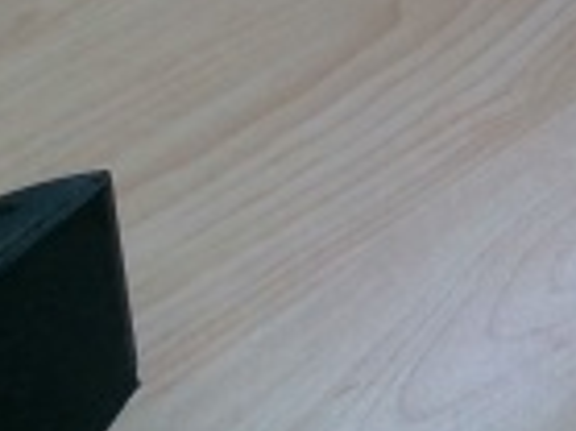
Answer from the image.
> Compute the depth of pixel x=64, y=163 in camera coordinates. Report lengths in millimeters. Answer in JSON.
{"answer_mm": 293}
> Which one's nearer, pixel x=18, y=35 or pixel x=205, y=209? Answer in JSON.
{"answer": "pixel x=205, y=209"}
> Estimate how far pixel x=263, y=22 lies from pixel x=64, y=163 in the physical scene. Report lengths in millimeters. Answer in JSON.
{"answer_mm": 85}
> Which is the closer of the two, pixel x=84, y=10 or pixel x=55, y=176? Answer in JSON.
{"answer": "pixel x=55, y=176"}
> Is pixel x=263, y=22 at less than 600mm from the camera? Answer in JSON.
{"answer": true}
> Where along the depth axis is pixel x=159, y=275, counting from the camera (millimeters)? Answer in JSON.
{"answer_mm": 255}
